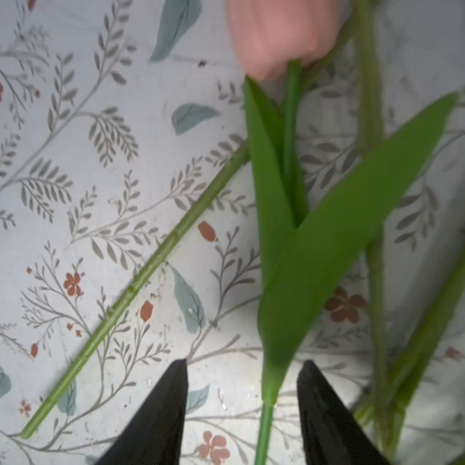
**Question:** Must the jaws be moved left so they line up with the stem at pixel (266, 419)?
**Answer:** No

